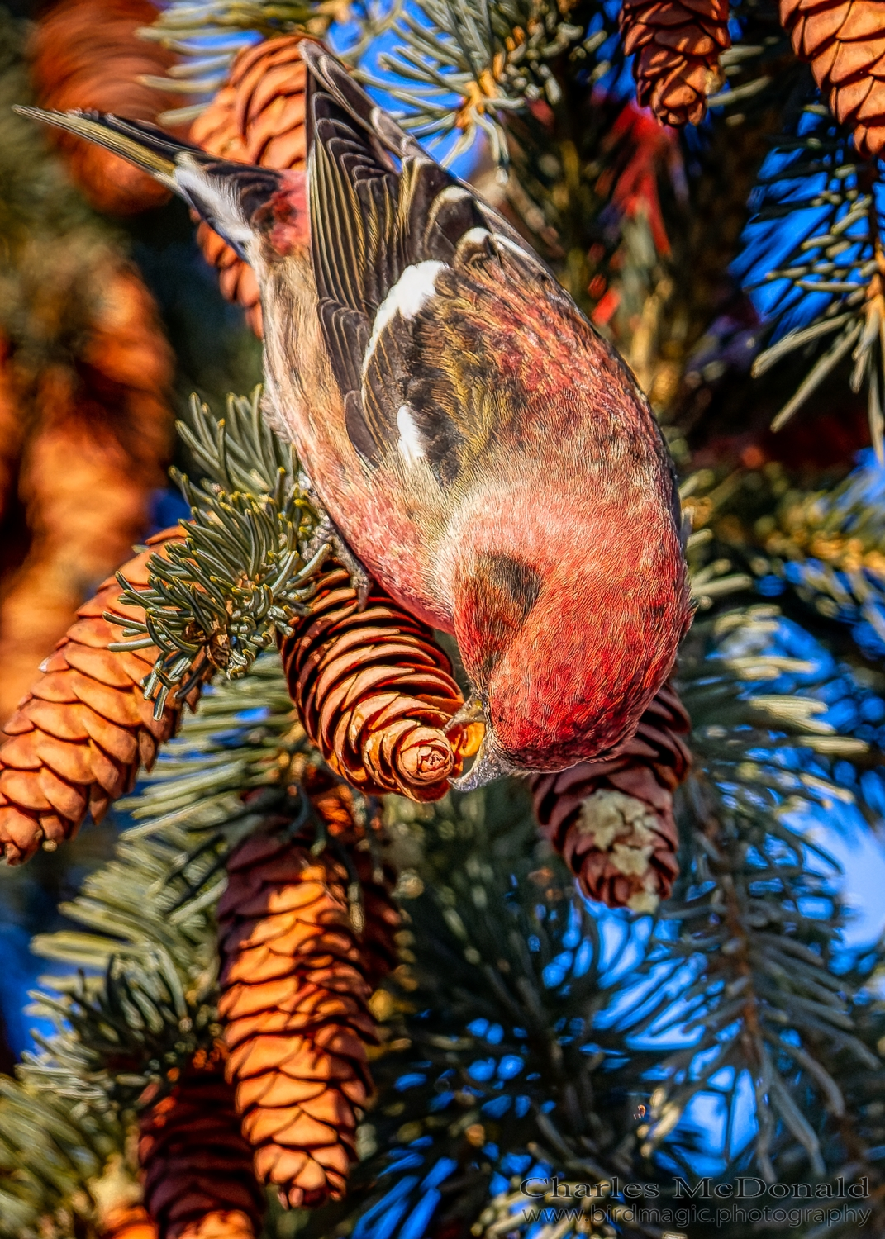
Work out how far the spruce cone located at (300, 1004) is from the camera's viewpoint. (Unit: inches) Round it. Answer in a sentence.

Relative to the camera, the spruce cone located at (300, 1004) sits at a depth of 9 in.

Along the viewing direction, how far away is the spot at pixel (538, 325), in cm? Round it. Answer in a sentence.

The distance between the lens and the spot at pixel (538, 325) is 25 cm.

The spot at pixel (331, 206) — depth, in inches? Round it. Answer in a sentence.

The distance between the lens and the spot at pixel (331, 206) is 11 in.

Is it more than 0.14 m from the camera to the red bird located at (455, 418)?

Yes.

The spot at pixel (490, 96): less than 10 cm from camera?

No.

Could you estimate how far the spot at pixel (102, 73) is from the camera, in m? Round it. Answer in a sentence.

Along the camera's viewing axis, the spot at pixel (102, 73) is 0.32 m out.

